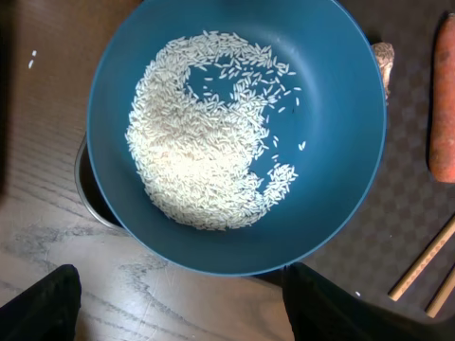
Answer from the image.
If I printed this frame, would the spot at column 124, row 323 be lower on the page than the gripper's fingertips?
Yes
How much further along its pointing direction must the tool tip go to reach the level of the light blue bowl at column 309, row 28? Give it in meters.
About 0.169 meters
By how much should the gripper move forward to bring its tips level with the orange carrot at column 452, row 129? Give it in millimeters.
About 163 millimeters
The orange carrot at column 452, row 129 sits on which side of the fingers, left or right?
Right
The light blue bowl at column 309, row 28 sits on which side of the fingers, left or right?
Right
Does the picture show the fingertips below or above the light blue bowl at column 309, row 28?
Below
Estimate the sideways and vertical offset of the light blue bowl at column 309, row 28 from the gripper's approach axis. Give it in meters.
Right 0.090 meters, then up 0.067 meters
